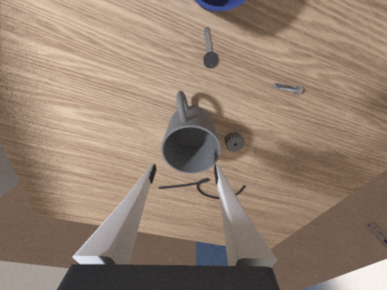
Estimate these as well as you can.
If I'm looking through this camera, how far away is the bolt at (288, 88), in meters? Format: JSON
Answer: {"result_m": 0.233}
Depth of pixel (353, 118) from the viewer, in meters? Format: JSON
Answer: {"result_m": 0.271}
Estimate depth: the gear at (234, 141). I need it in meters. Format: JSON
Answer: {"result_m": 0.275}
Measure how far the bolt at (288, 88) and the gear at (234, 141) are from each other. I need it in meters. Format: JSON
Answer: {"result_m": 0.122}
